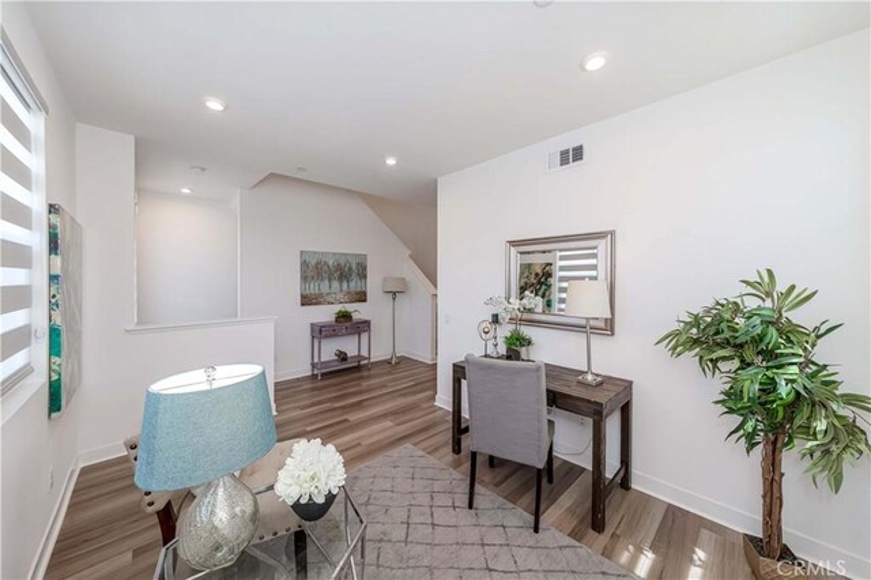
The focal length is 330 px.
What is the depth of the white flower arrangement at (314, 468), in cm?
121.5
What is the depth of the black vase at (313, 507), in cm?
127.7
